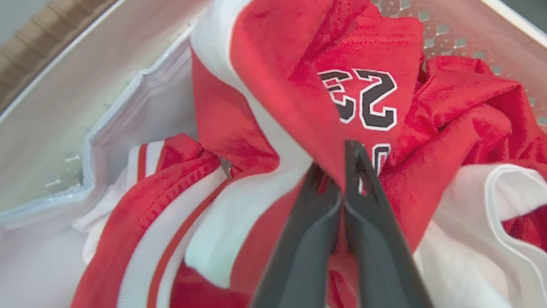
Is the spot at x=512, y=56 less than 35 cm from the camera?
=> Yes
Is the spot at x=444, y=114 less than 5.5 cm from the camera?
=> No
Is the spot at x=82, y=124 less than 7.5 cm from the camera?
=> No
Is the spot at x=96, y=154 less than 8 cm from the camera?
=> No
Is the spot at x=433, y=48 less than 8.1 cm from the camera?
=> No
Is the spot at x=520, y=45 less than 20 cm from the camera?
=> Yes
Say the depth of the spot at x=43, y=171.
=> 15.3 cm
